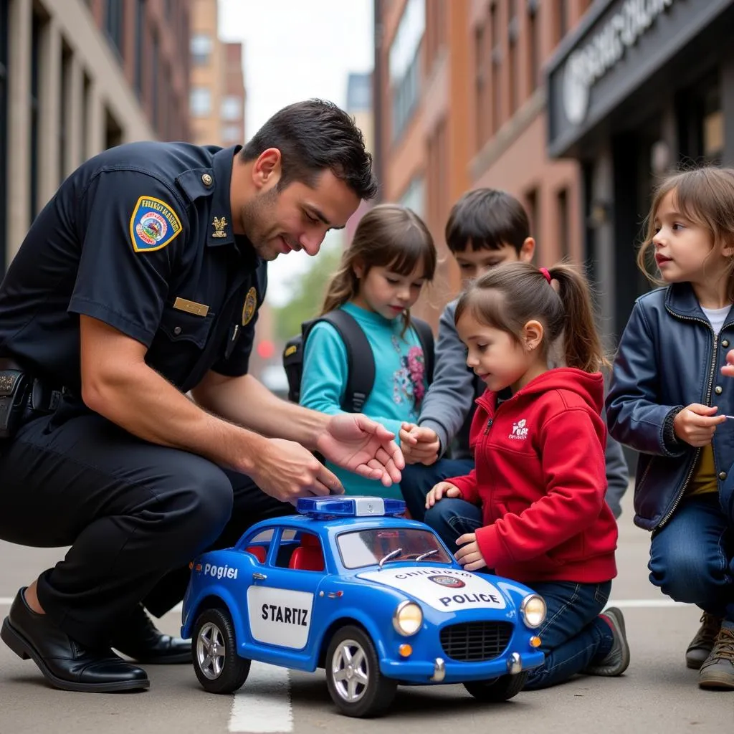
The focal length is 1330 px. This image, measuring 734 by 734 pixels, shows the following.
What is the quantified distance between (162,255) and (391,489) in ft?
5.39

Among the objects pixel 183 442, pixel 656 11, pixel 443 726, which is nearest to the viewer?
pixel 443 726

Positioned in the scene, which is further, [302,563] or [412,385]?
[412,385]

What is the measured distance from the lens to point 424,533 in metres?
4.34

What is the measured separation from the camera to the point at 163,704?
4.07m

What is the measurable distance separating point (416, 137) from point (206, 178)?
40.8m

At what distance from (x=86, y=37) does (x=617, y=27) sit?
46.6ft

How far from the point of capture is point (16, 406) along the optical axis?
4504 mm

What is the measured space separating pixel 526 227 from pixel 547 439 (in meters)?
1.84

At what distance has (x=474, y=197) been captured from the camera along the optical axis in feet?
20.1

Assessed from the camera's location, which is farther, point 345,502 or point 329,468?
point 329,468

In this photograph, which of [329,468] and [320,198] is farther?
[329,468]

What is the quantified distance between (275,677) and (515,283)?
163cm

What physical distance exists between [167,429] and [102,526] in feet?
1.23

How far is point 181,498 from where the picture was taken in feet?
14.1

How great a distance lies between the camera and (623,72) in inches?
603

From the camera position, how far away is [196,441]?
14.6 ft

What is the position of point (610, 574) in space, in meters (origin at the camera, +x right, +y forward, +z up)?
(0.85, 4.66, -0.73)

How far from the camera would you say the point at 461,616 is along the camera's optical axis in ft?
12.6

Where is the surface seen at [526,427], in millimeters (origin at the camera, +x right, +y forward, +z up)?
(549, 4578, -209)

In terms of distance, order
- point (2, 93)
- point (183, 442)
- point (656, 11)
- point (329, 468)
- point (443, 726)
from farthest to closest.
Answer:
point (2, 93) > point (656, 11) > point (329, 468) > point (183, 442) > point (443, 726)

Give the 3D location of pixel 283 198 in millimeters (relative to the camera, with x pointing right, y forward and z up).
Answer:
(-296, 4719, 597)

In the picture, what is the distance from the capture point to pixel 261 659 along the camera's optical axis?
4184 millimetres
